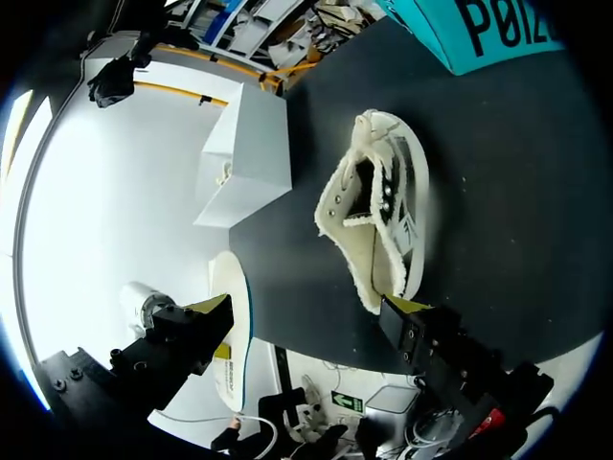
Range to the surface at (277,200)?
roughly 476 millimeters
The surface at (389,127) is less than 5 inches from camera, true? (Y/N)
N
